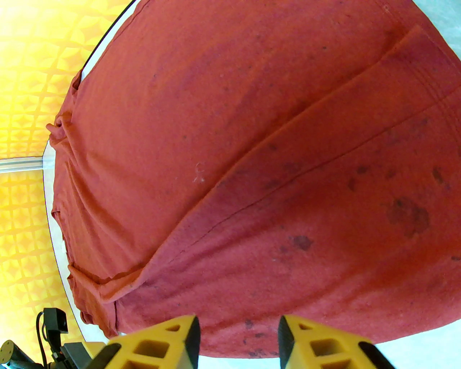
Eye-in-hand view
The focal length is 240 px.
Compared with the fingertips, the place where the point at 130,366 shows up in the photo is lower.
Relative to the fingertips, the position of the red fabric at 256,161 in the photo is higher.
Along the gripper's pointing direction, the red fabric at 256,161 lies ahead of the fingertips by 7 centimeters.
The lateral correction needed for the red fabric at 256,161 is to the right.
